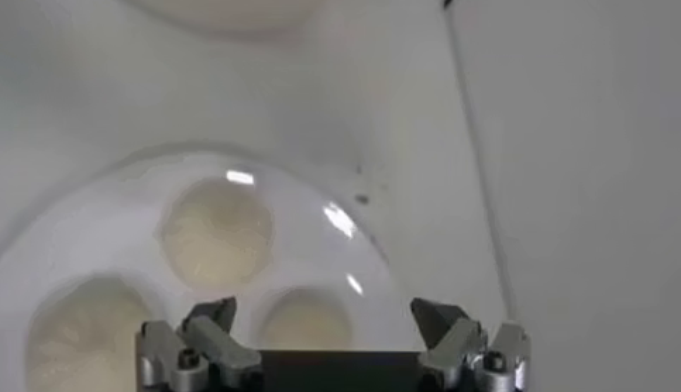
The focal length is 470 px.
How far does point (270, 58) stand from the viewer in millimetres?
446

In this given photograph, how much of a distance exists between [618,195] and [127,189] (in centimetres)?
38.9

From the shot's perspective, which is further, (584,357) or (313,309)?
(584,357)

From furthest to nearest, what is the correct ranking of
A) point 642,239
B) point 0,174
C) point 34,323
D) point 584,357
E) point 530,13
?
point 530,13 → point 584,357 → point 642,239 → point 0,174 → point 34,323

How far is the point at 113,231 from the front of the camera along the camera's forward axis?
319 millimetres

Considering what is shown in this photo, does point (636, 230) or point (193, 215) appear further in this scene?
point (636, 230)

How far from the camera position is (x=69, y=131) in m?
0.340

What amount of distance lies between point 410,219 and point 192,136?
218mm

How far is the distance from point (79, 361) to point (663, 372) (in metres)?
0.416

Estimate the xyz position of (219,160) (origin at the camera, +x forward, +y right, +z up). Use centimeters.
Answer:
(36.3, -9.6, 2.8)

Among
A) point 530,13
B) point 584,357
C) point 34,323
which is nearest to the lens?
point 34,323

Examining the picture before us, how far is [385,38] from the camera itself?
0.522m

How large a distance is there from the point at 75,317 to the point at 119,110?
0.540 feet

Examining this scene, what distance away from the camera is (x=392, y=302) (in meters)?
0.399

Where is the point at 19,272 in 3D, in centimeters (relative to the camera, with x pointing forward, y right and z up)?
(27.8, -20.3, -4.8)

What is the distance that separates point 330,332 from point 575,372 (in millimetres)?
224

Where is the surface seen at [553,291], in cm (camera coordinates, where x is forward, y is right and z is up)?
(44.6, 19.6, -8.8)

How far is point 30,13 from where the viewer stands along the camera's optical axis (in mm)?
355

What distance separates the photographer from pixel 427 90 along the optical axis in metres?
0.524

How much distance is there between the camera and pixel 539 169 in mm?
468

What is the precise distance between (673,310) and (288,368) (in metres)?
0.333

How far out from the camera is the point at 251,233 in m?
0.368

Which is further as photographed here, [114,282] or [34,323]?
[114,282]
